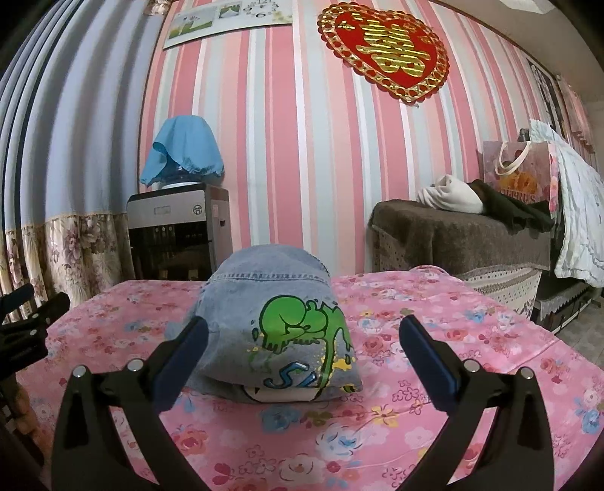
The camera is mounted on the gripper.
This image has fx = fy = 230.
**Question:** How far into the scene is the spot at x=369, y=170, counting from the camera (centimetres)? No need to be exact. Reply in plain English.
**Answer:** The depth of the spot at x=369, y=170 is 100 cm.

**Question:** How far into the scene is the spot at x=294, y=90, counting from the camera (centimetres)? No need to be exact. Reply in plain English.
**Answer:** The depth of the spot at x=294, y=90 is 92 cm.

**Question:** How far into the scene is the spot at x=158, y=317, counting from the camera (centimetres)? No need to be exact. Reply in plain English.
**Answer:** The depth of the spot at x=158, y=317 is 39 cm.

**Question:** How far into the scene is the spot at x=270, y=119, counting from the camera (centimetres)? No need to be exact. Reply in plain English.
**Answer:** The depth of the spot at x=270, y=119 is 95 cm.

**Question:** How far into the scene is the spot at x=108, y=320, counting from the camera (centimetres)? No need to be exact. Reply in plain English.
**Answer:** The depth of the spot at x=108, y=320 is 35 cm.

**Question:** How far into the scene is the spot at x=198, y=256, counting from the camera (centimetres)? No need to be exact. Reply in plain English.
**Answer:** The depth of the spot at x=198, y=256 is 76 cm.

